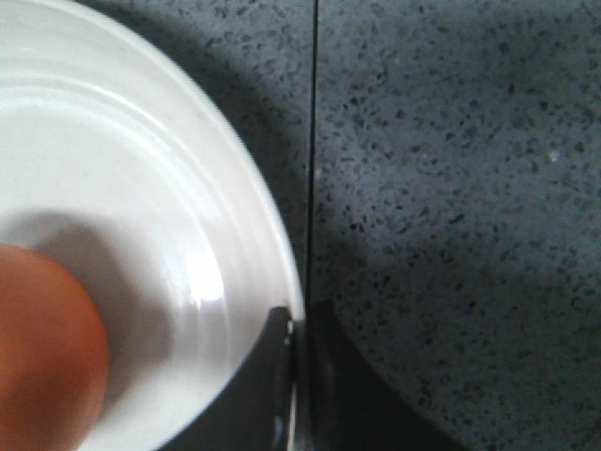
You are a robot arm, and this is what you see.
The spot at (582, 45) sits 13 cm from the camera.
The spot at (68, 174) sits 14 cm from the camera.
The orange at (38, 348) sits 11 cm from the camera.
